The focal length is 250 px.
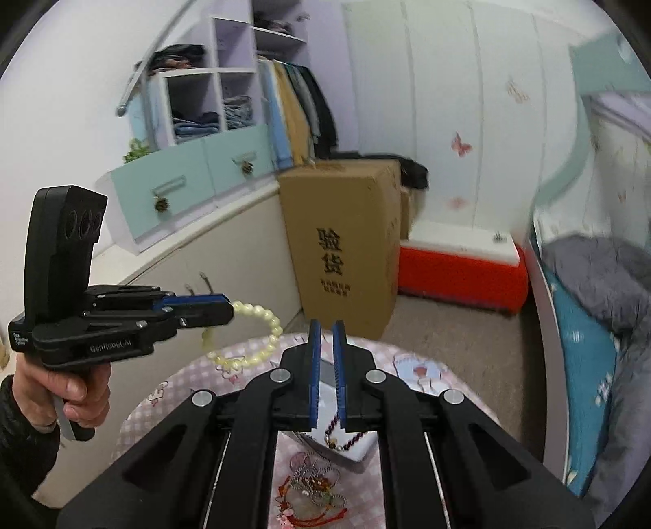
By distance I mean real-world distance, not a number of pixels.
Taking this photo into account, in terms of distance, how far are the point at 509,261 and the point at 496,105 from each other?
2.773ft

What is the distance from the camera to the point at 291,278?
124.6 centimetres

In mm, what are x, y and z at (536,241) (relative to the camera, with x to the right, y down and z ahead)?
(1135, -125, 983)

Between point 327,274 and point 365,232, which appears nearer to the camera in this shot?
point 365,232

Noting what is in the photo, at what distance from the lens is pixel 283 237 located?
1.135 m

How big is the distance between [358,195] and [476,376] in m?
0.963

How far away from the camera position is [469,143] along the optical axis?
109.9 centimetres

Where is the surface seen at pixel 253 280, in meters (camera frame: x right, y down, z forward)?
(-0.296, 0.065, 1.013)

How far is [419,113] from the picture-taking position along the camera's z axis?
1.147 metres

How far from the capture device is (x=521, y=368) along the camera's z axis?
2.857ft

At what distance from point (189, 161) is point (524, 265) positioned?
5.238 ft

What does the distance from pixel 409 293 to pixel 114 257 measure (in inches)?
60.70

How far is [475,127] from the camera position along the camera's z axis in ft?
3.396

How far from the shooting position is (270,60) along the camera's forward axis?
914mm

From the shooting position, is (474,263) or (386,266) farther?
(474,263)

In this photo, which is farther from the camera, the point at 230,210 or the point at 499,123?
the point at 499,123

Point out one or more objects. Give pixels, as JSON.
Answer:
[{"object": "dark purple bead necklace", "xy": [350, 440]}]

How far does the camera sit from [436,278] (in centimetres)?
125.6
